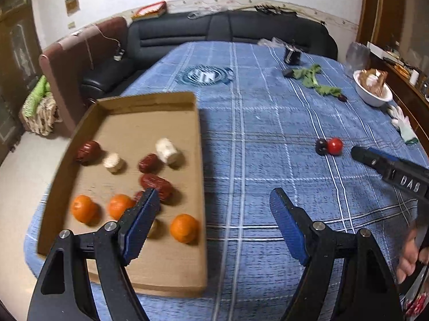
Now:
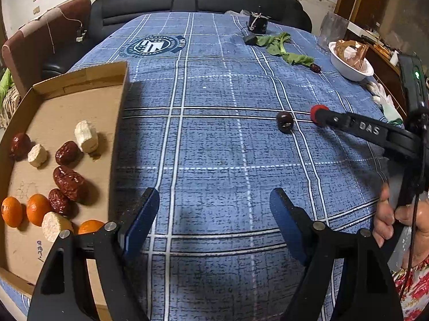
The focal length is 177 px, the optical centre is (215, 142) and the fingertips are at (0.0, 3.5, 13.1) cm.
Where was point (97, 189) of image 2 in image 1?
[180, 193]
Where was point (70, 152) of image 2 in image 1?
[154, 162]
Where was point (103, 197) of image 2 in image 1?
[188, 199]
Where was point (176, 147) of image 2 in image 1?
[242, 163]
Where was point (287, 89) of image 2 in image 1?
[320, 119]
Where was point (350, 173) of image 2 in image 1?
[368, 185]
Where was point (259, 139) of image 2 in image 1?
[301, 159]
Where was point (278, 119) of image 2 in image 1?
[317, 145]
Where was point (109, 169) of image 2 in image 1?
[197, 178]
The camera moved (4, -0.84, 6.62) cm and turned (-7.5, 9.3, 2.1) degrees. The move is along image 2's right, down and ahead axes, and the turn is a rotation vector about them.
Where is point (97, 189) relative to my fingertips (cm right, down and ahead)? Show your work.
Match in image 1: (180, 193)
Lens distortion: too large to triangulate
Depth ≈ 14.0 cm
Right of the camera ≈ -11.5 cm
Down from the camera ≈ 4.6 cm
From the fingertips = (right, down, depth) - fingertips = (-11.5, 4.6, 14.0) - (0.0, 3.5, 13.1) = (-11.5, 1.1, 0.9) cm
Would closing now pinch that exact spot? no
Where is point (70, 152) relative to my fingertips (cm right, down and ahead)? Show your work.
Match in image 1: (154, 162)
Lens distortion: too large to triangulate
Depth ≈ 14.2 cm
Right of the camera ≈ -15.5 cm
Down from the camera ≈ 1.1 cm
From the fingertips = (right, down, depth) - fingertips = (-15.5, 1.1, 14.2) - (0.0, 3.5, 13.1) = (-15.5, -2.4, 1.1) cm
Would closing now pinch that exact spot? no
